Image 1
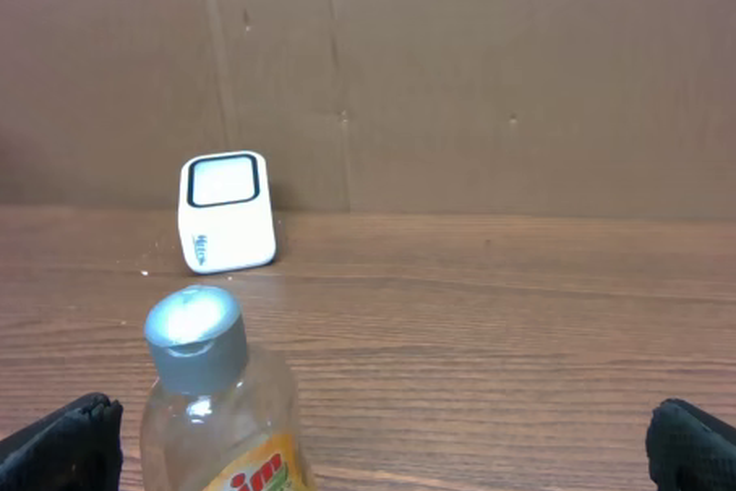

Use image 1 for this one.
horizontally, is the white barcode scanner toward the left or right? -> left
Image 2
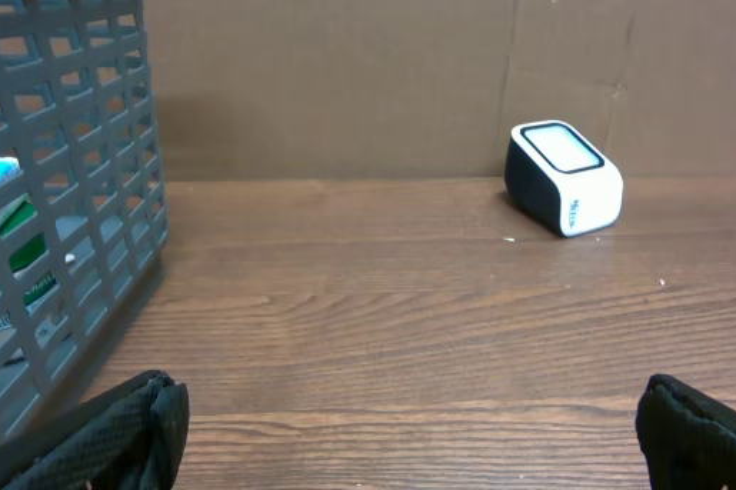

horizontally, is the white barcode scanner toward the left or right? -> right
